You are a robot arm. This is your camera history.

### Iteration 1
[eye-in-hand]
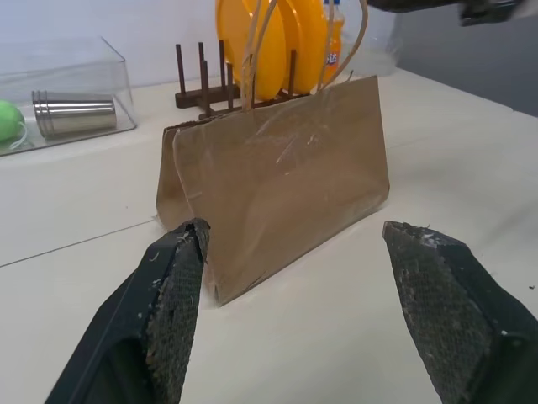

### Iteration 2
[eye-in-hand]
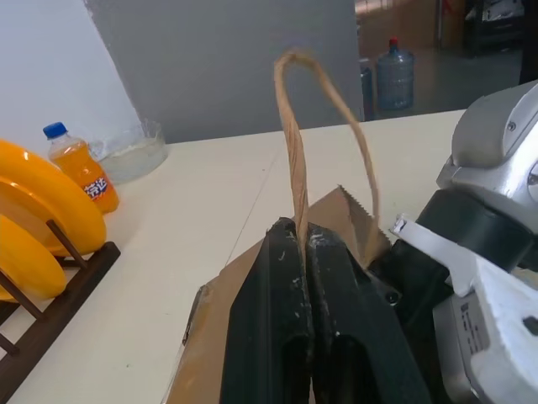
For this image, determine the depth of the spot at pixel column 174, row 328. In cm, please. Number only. 33
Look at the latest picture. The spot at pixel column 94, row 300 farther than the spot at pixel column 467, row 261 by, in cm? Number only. 25
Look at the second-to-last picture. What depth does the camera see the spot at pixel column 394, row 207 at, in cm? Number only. 36
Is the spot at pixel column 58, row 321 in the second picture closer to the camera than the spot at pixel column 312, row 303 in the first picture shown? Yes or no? no
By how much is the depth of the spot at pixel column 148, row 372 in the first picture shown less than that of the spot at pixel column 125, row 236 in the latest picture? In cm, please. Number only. 41
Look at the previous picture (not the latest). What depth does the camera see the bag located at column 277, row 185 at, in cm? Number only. 26
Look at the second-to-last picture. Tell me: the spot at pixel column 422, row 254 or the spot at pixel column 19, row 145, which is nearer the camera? spot at pixel column 422, row 254
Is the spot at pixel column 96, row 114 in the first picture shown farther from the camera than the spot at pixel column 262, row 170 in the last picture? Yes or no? no
